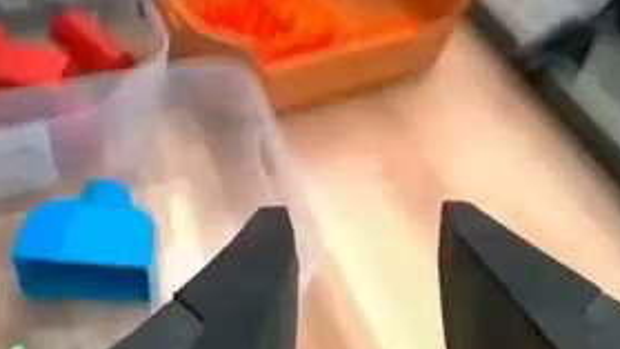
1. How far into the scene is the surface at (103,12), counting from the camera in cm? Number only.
41.1
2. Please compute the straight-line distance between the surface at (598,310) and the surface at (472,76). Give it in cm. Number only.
42.5
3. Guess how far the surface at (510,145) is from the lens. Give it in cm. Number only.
44.5
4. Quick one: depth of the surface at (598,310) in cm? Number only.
7.4
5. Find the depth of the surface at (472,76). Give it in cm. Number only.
48.4
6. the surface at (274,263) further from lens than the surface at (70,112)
Nope
